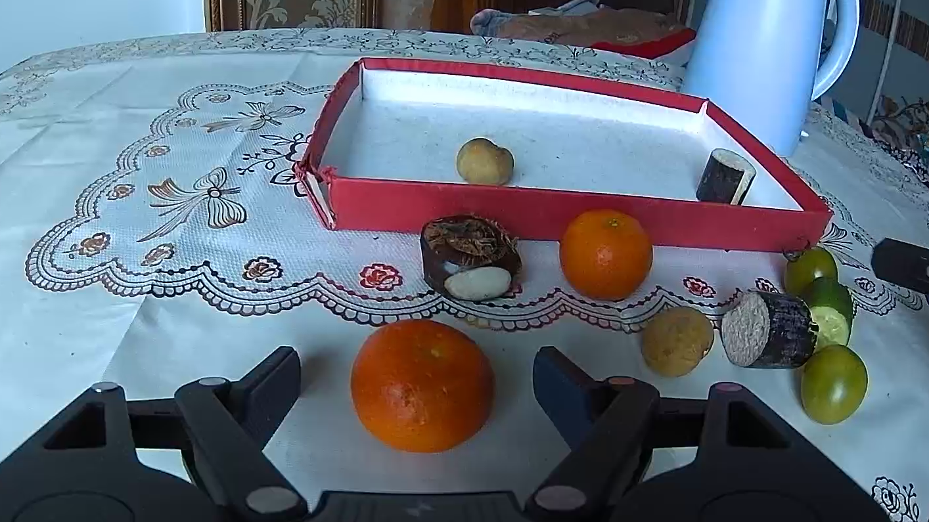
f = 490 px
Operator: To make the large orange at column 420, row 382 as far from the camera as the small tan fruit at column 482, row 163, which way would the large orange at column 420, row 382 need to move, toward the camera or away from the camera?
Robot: Away from the camera.
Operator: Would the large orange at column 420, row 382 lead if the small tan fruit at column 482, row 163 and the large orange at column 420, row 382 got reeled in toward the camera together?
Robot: Yes.
